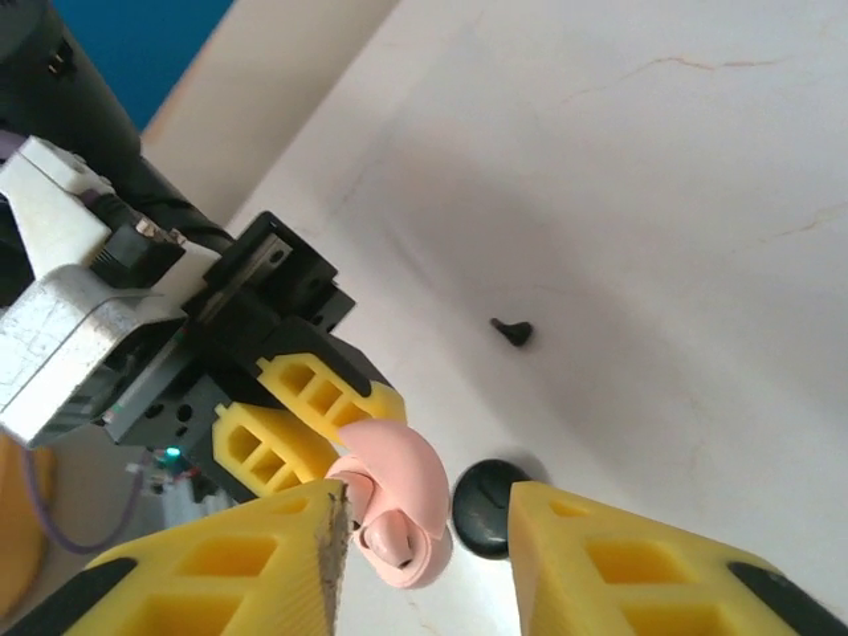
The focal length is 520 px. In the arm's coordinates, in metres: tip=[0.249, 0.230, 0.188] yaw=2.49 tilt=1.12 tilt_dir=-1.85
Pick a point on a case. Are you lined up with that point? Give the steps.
Case: pixel (398, 510)
Where the gripper would land if it went straight down: (680, 572)
Error right in the image ≈ -0.042 m
Error up in the image ≈ 0.009 m
Image right, in the arm's axes = (cos(yaw), sin(yaw)) = (cos(2.49), sin(2.49)) = (-0.795, 0.606)
Image up, in the arm's axes = (-sin(yaw), cos(yaw)) = (-0.606, -0.795)
Move = error right · image right + error up · image up = -0.042 · (-0.795, 0.606) + 0.009 · (-0.606, -0.795) = (0.028, -0.033) m
Goal = tip + move = (0.249, 0.230) + (0.028, -0.033) = (0.277, 0.197) m
Distance to move = √(0.028² + (-0.033)²) = 0.043 m
Lined up (within 0.02 m)? 0.043 ≥ 0.02, so no
